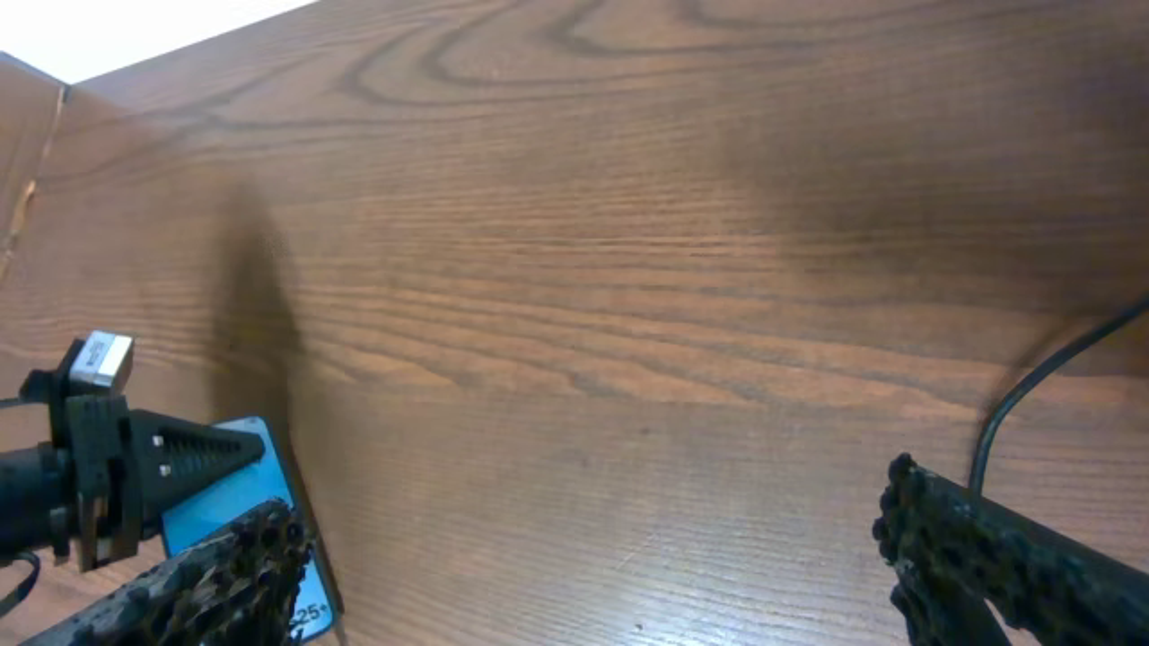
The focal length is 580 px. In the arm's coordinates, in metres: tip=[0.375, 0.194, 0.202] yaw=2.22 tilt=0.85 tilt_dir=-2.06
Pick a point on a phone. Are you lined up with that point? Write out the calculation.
Phone: pixel (254, 485)
Spot straight below the gripper: (757, 521)
Gap right in the image ≈ -0.306 m
Gap up in the image ≈ 0.017 m
Image right, in the arm's axes = (cos(yaw), sin(yaw)) = (cos(2.22), sin(2.22)) = (-0.605, 0.797)
Image up, in the arm's axes = (-sin(yaw), cos(yaw)) = (-0.797, -0.605)
Move = gap right · image right + gap up · image up = -0.306 · (-0.605, 0.797) + 0.017 · (-0.797, -0.605) = (0.172, -0.254) m
New position = tip + move = (0.375, 0.194) + (0.172, -0.254) = (0.547, -0.060) m
Length of the move = √(0.172² + (-0.254)²) = 0.307 m
Lined up (within 0.02 m)? 0.307 ≥ 0.02, so no
